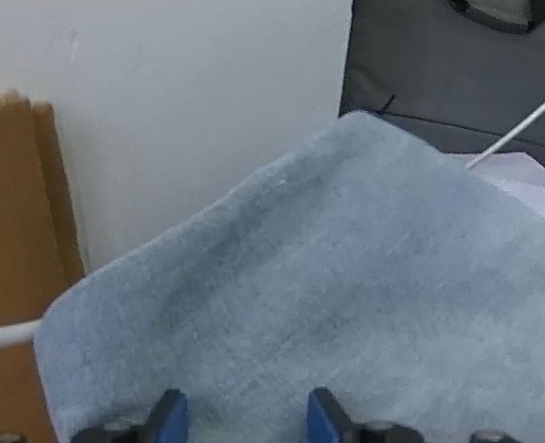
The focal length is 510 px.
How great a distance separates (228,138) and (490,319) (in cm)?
16.7

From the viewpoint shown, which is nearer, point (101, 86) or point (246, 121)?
point (101, 86)

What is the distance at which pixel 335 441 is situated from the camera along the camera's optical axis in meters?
0.103

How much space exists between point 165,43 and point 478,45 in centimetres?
53.5

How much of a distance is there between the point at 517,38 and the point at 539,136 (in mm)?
142

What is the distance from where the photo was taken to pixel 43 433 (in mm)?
219

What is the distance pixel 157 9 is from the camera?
0.216 metres

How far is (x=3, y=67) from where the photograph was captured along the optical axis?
0.175 metres

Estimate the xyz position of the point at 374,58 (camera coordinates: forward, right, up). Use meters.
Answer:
(0.648, 0.135, 0.219)

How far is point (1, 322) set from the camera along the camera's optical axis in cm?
17.8

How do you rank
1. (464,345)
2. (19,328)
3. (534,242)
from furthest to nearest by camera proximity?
(534,242)
(464,345)
(19,328)

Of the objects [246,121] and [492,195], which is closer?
[492,195]

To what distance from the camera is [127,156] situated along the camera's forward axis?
23.6 centimetres

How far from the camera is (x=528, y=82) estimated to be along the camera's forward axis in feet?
2.073

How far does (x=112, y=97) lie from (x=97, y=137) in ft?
0.064

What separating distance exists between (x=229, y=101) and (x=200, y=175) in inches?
1.71

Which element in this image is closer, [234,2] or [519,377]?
[519,377]

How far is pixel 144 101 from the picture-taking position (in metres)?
0.231

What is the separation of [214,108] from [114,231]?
0.273 ft

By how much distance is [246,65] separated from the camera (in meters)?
0.270

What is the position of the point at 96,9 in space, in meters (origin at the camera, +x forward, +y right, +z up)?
(0.194, -0.072, 0.091)

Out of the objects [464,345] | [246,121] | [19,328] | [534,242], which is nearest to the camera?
[19,328]

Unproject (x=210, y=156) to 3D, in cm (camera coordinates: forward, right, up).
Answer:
(27.5, -3.3, 3.6)
